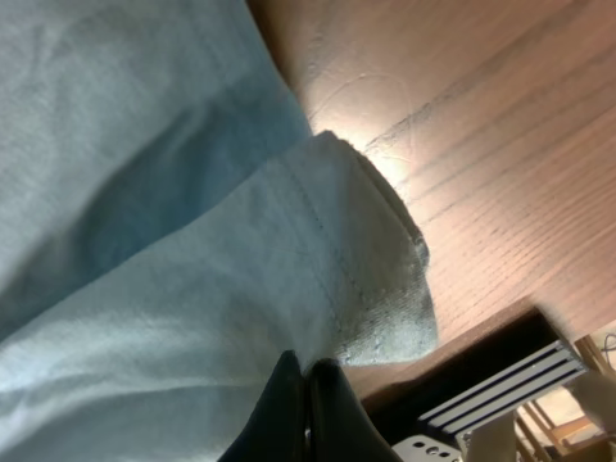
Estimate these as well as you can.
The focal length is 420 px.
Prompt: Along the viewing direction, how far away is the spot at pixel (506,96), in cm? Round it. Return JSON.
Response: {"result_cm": 15}

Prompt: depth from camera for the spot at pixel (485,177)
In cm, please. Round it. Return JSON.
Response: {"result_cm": 18}

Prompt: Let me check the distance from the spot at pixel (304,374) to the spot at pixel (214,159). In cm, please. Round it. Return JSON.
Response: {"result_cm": 9}

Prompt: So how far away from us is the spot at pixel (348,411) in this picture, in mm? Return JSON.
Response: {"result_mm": 65}

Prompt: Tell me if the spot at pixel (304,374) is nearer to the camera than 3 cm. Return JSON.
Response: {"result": false}

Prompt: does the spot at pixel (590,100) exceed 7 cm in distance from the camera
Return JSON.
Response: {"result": true}

